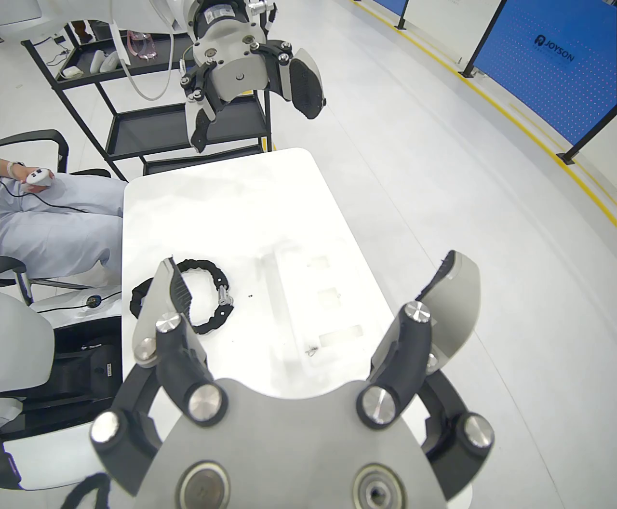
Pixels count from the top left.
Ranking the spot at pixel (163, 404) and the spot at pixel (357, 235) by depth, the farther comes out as the spot at pixel (357, 235).
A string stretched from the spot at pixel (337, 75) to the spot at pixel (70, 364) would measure 110.4 inches.
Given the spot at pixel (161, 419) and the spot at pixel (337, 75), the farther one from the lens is the spot at pixel (337, 75).
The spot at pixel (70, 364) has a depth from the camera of 27.6 inches.
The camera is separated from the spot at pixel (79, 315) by 28.4 inches.
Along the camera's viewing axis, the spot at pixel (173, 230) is 24.2 inches out.
